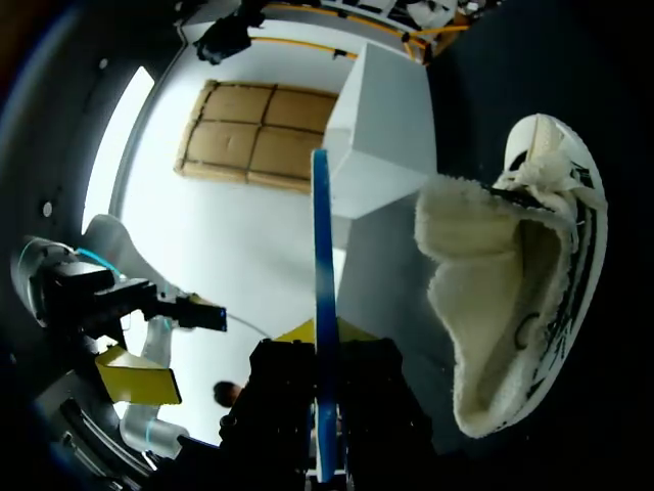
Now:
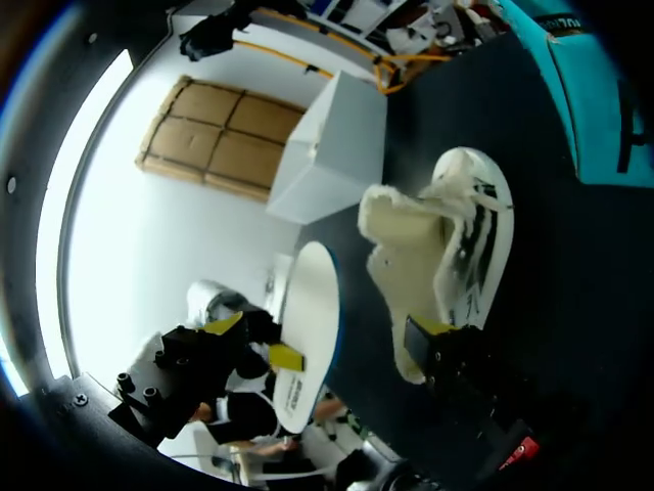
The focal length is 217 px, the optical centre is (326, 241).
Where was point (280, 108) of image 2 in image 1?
[315, 98]
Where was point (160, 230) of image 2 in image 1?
[207, 233]
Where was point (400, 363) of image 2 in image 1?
[457, 408]
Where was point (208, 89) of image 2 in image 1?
[237, 89]
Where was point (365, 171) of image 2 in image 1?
[415, 154]
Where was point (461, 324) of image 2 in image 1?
[540, 377]
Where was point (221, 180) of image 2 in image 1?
[265, 177]
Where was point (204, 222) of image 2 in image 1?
[252, 221]
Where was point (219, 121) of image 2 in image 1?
[254, 118]
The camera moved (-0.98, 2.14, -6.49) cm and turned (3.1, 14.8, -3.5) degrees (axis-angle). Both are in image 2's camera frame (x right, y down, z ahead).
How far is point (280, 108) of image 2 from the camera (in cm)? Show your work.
In image 1: (315, 98)
Lens distortion: too large to triangulate
Estimated depth ~ 138.1 cm
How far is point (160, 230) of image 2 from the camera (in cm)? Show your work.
In image 1: (207, 233)
Lens distortion: too large to triangulate
Estimated depth ~ 118.9 cm
